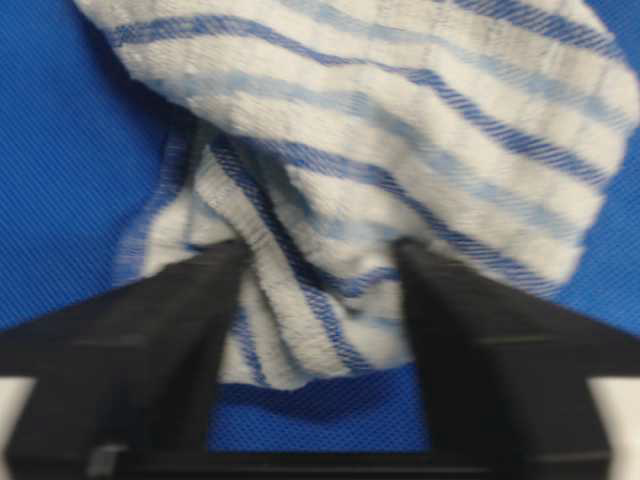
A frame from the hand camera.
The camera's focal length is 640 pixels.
Query: Estimate the camera's range to the spot at pixel (159, 143). Use millimetres.
Result: 169 mm
Query: Estimate how far from the lens the spot at pixel (87, 154) is. Use millimetres.
Result: 168 mm
Query: Checking: how far is the spot at pixel (27, 45) from the spot at pixel (159, 143) in millimetres?
Result: 45 mm
Query: From this vantage point, how far off is the spot at pixel (118, 414) in millimetres?
Result: 90 mm
